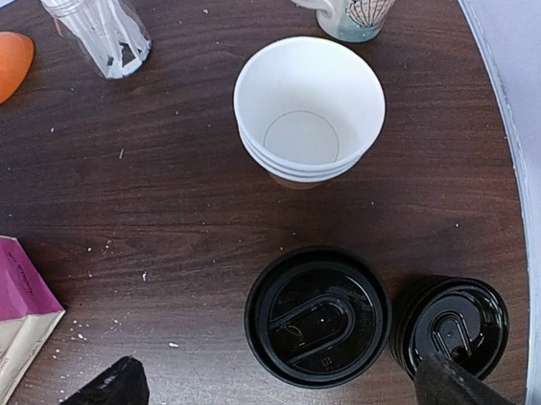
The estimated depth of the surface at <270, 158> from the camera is 17.5 cm.
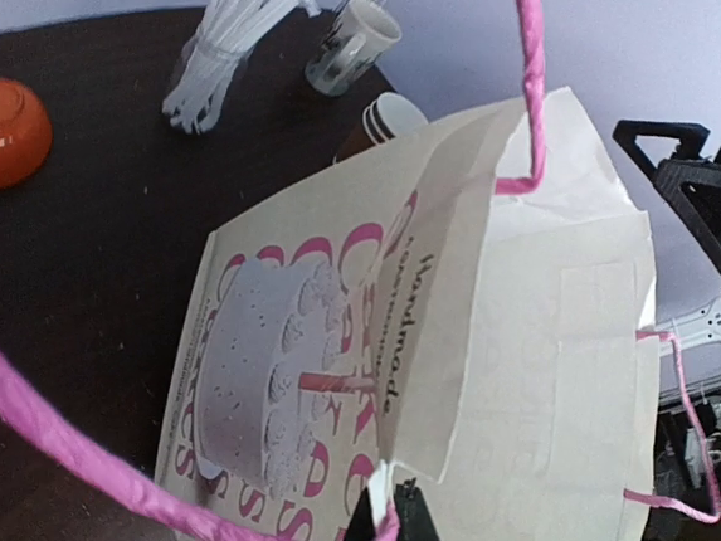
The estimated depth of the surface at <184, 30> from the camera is 49.8 cm.
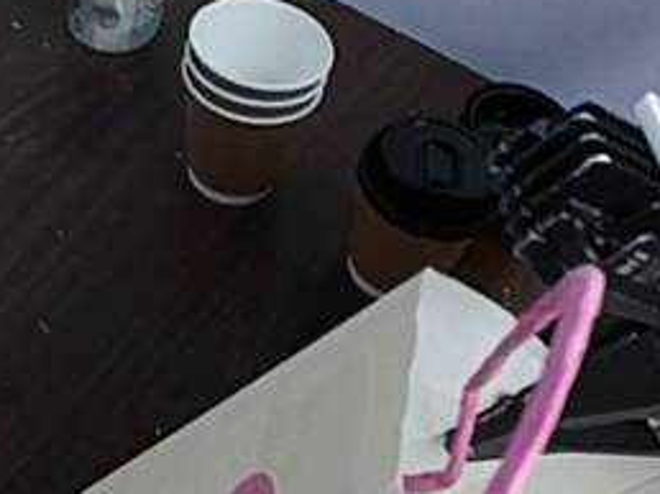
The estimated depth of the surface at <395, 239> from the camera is 49.3 cm.
